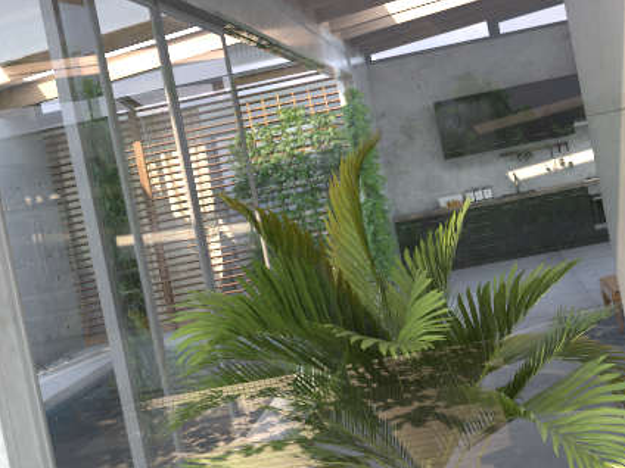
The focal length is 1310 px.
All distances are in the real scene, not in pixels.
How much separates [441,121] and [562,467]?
90 cm

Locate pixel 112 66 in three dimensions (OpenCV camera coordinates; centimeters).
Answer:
(-50, -42, 328)

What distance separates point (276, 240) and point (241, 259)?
0.10 m

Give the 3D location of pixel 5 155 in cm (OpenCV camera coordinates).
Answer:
(-79, -20, 333)

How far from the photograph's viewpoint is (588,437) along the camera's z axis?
3201mm

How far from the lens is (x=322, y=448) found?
3.28 m

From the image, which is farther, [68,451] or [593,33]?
[68,451]

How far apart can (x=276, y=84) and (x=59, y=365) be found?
91cm

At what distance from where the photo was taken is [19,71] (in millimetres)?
3312

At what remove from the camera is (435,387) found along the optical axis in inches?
128

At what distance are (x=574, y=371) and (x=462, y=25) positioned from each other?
0.89m

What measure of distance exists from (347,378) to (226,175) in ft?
1.94

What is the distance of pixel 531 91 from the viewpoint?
316 centimetres

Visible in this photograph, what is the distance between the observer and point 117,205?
331 centimetres

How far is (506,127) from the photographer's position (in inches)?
125

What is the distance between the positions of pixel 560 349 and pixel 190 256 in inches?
37.2

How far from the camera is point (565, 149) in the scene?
3.16m

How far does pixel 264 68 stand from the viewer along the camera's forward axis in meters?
3.23

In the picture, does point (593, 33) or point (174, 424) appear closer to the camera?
point (593, 33)

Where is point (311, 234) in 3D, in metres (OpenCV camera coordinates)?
(0.00, 0.00, 3.25)
